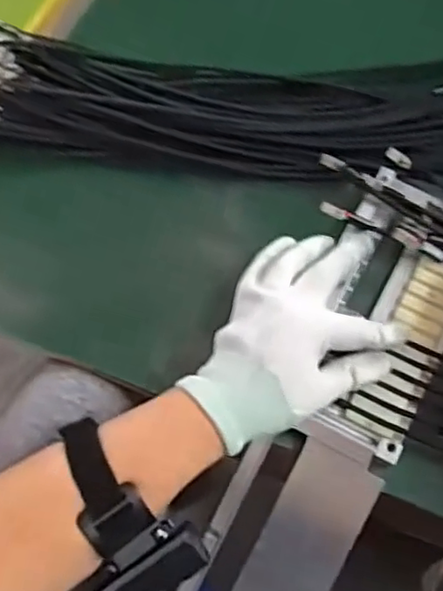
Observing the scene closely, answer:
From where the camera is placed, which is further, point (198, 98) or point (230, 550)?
point (198, 98)

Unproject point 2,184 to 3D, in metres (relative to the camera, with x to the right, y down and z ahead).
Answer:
(-0.162, -0.082, 0.497)

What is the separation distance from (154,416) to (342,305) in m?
0.156

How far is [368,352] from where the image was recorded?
1.330 feet

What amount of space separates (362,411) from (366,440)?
0.076 feet

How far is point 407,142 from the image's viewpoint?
0.480 meters

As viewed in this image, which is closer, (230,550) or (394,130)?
(230,550)

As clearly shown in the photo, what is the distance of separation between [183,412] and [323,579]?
0.145m

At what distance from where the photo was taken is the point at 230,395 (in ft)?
1.222

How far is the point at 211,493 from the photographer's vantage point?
16.41 inches

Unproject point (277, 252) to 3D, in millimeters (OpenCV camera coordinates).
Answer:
(41, -30, 450)

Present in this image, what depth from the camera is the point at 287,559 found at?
0.403 m

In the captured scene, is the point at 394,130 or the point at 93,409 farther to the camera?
the point at 394,130

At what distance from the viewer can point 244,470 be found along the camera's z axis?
41.4cm

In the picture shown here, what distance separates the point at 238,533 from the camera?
41.2 centimetres

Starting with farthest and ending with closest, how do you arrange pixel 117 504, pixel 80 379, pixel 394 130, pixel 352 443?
1. pixel 394 130
2. pixel 80 379
3. pixel 352 443
4. pixel 117 504

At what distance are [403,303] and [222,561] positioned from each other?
21.7 centimetres

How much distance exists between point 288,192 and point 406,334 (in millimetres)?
146

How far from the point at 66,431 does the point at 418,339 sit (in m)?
0.239

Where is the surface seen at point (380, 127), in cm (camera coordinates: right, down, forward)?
(12.3, -12.9, 48.3)

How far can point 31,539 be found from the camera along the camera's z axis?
344mm

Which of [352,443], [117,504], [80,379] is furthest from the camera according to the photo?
[80,379]

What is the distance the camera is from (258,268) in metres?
0.442
